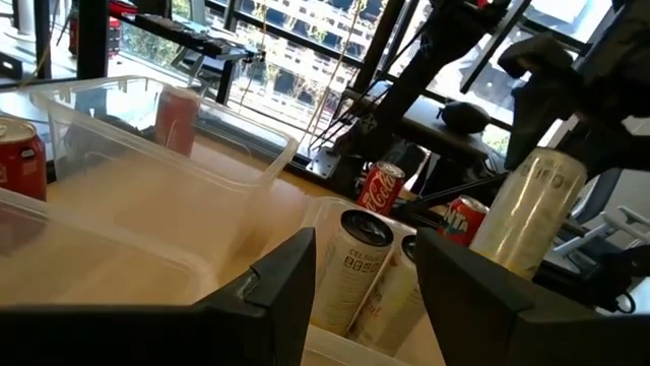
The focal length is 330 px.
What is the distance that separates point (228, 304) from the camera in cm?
5.9

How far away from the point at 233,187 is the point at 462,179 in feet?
2.817

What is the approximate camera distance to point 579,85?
29.7cm

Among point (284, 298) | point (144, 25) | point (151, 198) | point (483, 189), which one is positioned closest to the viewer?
point (284, 298)

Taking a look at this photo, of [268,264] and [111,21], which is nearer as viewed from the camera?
[268,264]

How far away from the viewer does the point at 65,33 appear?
9.299 ft

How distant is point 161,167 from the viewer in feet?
1.079

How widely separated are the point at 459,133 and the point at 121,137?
3.243ft

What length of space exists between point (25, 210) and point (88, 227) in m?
0.036

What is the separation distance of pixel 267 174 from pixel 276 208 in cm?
23.2

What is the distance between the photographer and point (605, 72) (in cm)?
28.8

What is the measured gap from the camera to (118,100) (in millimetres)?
435

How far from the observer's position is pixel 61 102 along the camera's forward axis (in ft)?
1.133

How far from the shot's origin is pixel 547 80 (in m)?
0.288

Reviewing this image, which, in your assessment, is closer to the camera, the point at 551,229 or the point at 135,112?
the point at 551,229

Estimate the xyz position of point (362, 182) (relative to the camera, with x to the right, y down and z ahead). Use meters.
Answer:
(0.075, -0.009, 0.721)

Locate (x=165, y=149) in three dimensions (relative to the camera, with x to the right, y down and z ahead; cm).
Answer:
(-16.1, -3.6, 32.3)

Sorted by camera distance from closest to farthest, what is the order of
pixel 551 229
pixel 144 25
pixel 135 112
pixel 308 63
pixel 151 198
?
pixel 551 229 < pixel 151 198 < pixel 135 112 < pixel 144 25 < pixel 308 63

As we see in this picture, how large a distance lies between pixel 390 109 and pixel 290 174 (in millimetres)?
259

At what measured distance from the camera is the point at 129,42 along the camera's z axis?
2.944 meters

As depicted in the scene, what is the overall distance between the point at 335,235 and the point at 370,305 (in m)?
0.087

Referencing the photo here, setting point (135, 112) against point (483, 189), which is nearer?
point (135, 112)

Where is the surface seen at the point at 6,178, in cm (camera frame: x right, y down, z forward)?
(-29.1, -0.7, 29.5)
